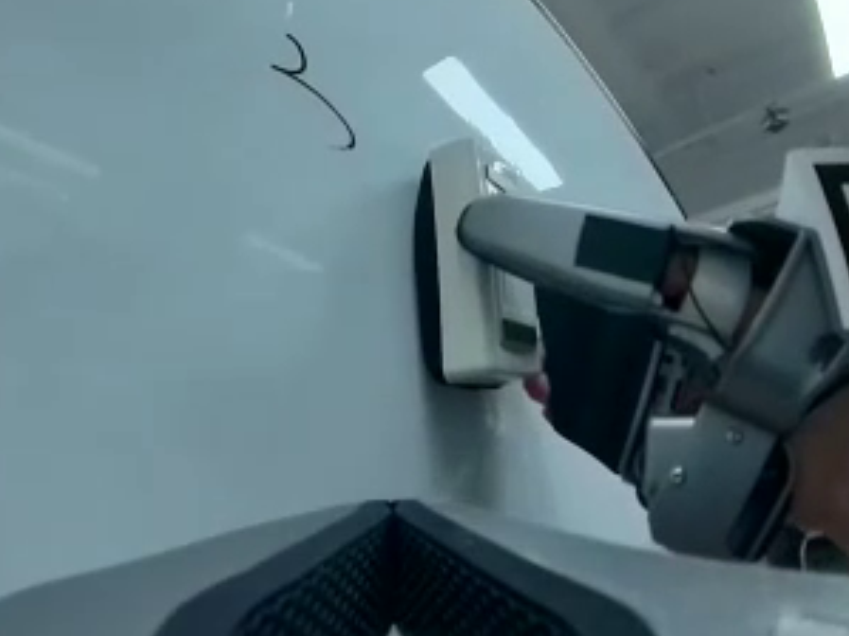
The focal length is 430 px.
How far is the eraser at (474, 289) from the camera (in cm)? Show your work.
Physical span ≈ 10.9 cm
Endpoints: (459, 140), (484, 386)
Span in pixels = √((484 − 459)² + (386 − 140)²) = 247 px
Distance from the camera = focal length × physical span ÷ span in pixels = 430 × 10.9 ÷ 247 = 19.0 cm
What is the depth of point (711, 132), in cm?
184.8
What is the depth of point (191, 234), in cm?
13.2
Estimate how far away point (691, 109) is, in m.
1.870
